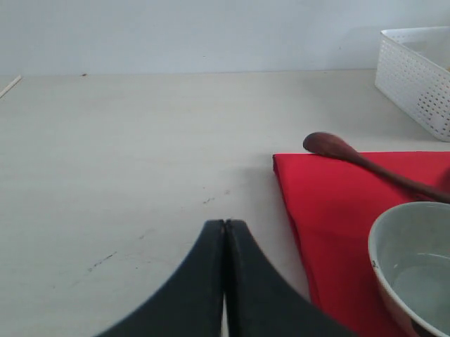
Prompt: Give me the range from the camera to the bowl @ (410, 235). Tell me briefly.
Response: Depth: 29.6 cm.

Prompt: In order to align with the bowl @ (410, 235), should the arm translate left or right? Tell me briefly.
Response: Right for the bowl @ (410, 235).

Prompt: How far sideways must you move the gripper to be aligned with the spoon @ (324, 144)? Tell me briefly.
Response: For the spoon @ (324, 144): 11.9 cm right.

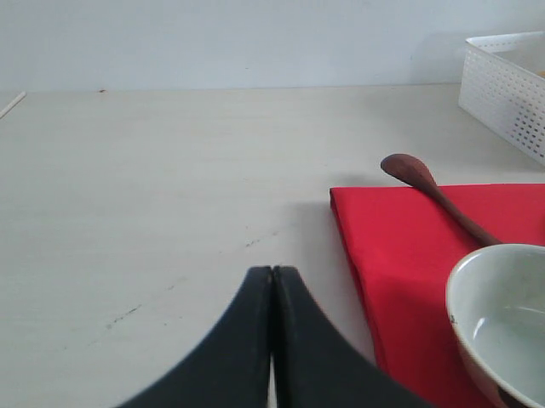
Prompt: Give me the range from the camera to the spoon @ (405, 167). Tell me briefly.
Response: Depth: 44.0 cm.

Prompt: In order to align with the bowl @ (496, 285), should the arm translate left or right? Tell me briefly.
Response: Right for the bowl @ (496, 285).

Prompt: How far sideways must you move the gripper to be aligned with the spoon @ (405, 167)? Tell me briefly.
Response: For the spoon @ (405, 167): 13.9 cm right.

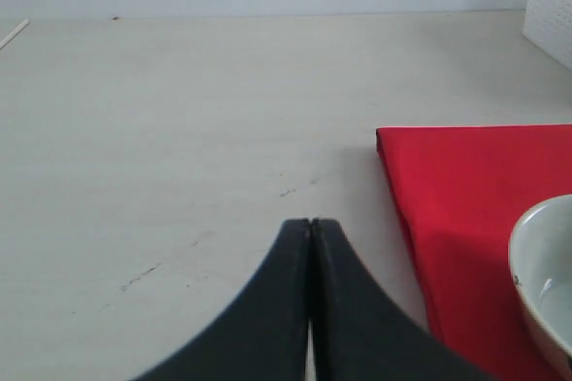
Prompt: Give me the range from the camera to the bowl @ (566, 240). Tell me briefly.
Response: Depth: 28.3 cm.

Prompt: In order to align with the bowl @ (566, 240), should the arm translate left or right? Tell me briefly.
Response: Right for the bowl @ (566, 240).

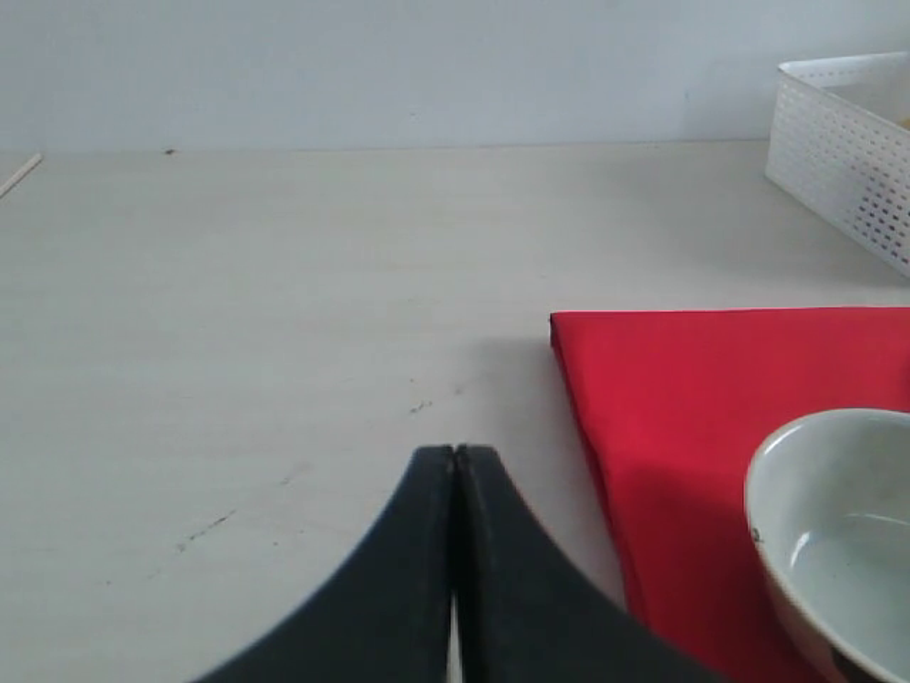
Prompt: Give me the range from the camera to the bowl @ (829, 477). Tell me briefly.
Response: Depth: 28.3 cm.

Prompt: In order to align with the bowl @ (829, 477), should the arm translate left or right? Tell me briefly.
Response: Right for the bowl @ (829, 477).

